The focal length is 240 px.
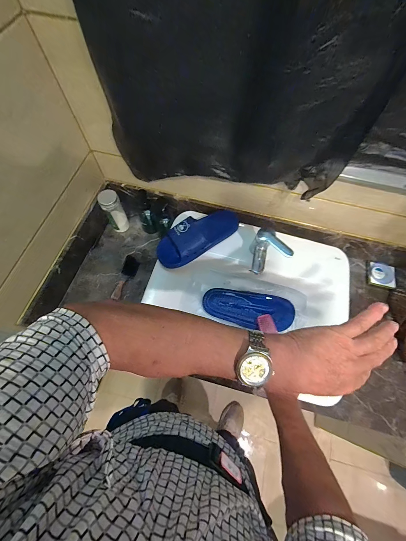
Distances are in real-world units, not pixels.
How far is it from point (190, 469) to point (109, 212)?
0.685 m

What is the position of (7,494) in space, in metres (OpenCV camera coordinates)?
(-0.137, 0.157, 0.170)

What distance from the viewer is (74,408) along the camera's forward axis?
220mm

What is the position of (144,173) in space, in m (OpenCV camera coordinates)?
(-0.166, -0.274, 0.688)

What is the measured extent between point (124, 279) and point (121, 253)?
93 millimetres

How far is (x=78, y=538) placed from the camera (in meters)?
0.165

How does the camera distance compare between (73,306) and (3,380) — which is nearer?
(3,380)

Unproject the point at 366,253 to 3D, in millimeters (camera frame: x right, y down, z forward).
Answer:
(544, -55, 807)

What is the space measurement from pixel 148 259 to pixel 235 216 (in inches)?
12.37

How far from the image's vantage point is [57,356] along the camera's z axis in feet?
0.722

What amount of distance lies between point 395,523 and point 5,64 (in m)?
2.087

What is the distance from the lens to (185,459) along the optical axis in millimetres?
302

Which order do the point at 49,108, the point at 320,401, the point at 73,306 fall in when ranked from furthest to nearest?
the point at 320,401 > the point at 49,108 > the point at 73,306

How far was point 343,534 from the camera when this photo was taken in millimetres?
282

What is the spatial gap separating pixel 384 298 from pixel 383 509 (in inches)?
45.28

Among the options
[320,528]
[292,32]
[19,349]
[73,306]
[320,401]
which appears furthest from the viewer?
[320,401]

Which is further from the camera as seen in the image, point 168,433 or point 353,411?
point 353,411

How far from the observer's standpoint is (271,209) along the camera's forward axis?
747mm

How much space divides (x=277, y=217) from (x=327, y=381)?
1.881 ft

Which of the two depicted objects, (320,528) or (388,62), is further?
(388,62)

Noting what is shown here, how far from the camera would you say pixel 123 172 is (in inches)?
32.23

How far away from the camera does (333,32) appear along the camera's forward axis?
1.059 ft

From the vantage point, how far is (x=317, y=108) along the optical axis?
16.07 inches
